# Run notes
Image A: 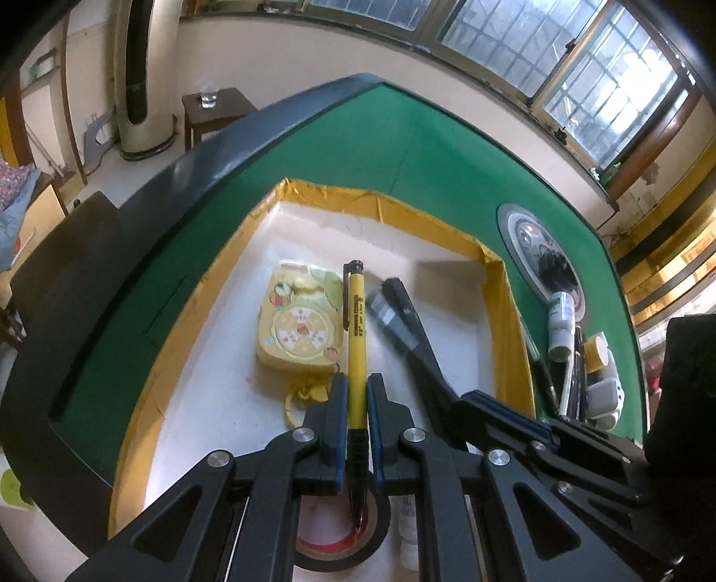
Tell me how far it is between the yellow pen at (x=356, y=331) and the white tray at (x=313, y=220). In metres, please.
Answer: 0.109
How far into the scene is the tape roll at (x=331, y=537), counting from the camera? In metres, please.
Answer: 0.103
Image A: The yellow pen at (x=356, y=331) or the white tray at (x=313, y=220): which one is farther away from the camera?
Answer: white tray
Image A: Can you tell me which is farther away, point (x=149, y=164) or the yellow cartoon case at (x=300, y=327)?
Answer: point (x=149, y=164)
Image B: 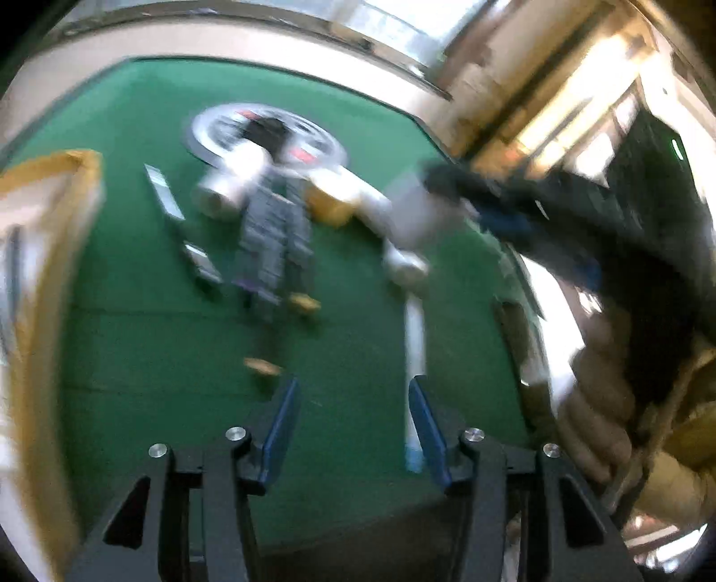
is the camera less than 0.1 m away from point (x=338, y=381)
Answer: No.
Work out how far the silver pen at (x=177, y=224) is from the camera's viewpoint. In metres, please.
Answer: 0.171
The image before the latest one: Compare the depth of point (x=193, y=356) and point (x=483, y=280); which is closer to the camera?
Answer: point (x=193, y=356)
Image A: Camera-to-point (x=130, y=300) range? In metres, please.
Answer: 0.130
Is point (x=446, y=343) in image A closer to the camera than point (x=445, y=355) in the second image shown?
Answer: Yes.
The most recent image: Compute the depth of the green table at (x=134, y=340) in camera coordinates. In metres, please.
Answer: 0.122
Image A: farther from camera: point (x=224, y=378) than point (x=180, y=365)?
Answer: Yes.
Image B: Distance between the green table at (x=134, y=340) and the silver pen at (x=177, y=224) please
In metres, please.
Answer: 0.096
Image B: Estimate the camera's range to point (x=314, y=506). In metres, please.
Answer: 0.124
